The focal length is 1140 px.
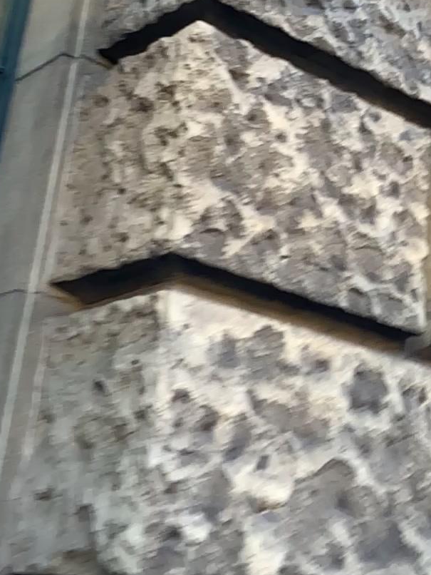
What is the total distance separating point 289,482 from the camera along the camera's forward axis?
2022 mm

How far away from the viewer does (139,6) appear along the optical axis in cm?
222

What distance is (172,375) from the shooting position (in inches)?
75.3

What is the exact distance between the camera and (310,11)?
7.36 ft

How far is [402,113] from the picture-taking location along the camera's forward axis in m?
2.40

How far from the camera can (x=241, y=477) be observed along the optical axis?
1966 mm

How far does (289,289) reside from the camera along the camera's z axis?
82.5 inches

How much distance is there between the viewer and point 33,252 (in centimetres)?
221

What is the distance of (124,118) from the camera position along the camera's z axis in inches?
84.2
